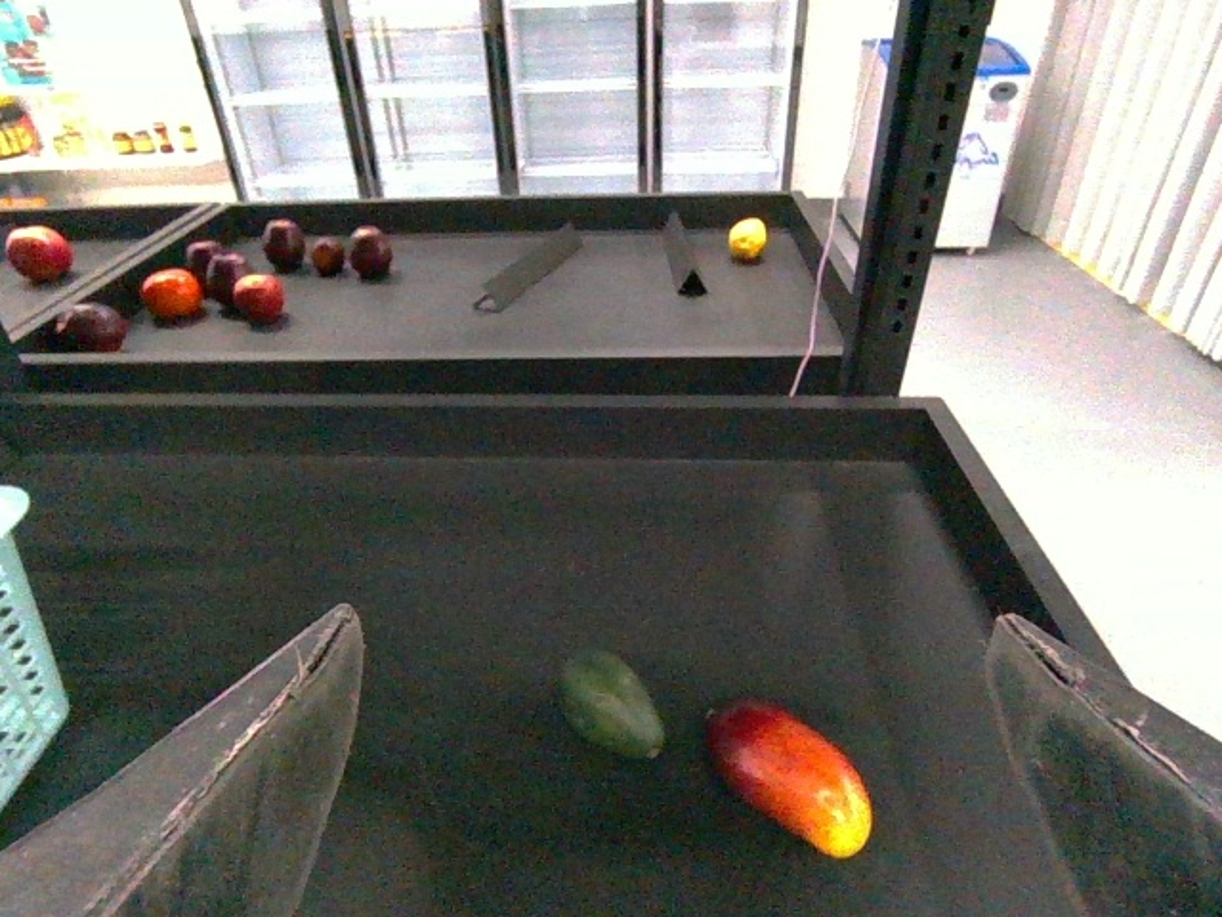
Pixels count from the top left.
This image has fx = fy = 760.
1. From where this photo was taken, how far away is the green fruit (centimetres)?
52.9 cm
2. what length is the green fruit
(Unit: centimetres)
9.0 cm
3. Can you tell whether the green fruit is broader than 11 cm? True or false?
False
